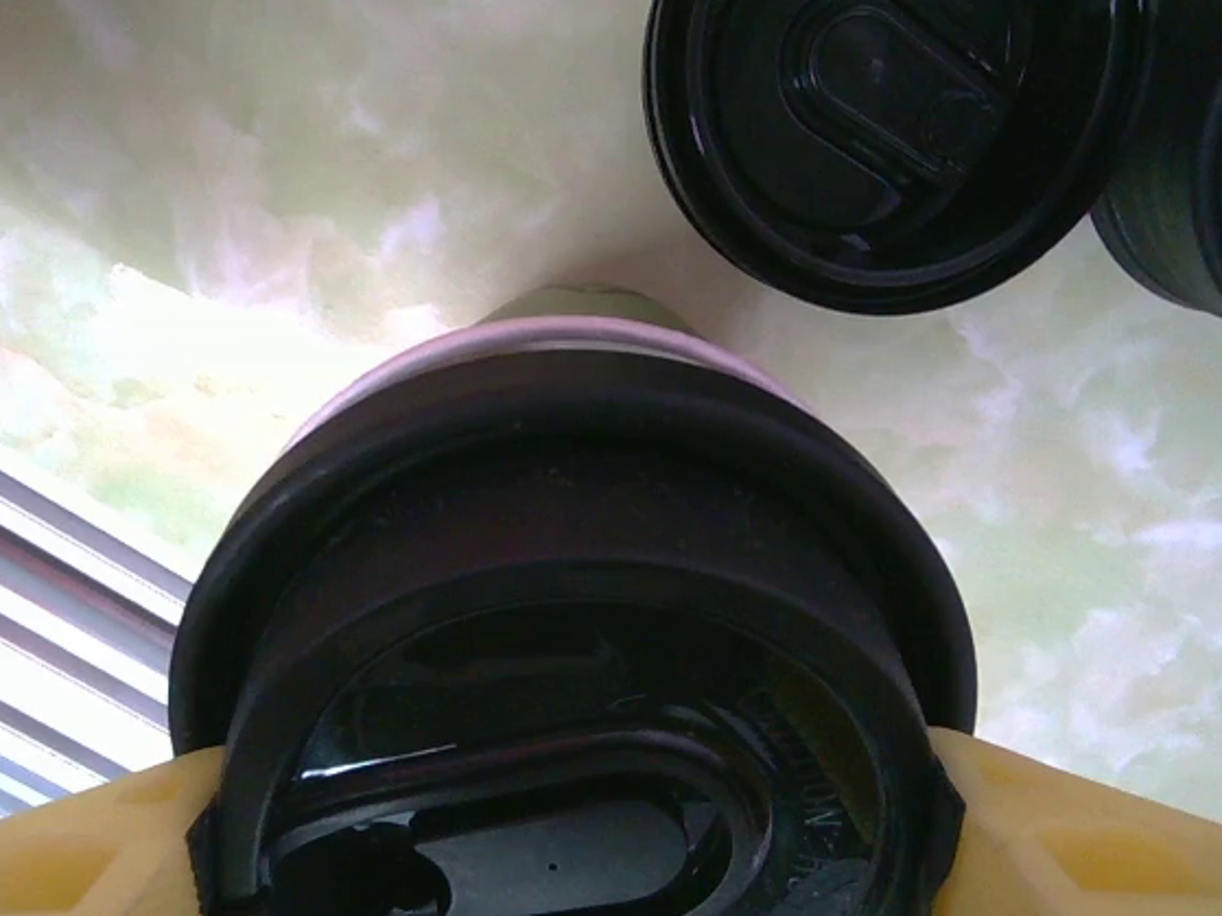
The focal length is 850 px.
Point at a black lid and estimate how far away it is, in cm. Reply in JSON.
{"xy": [890, 110], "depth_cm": 16.6}
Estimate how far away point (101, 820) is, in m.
0.074
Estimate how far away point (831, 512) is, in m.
0.085
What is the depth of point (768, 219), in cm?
16.4
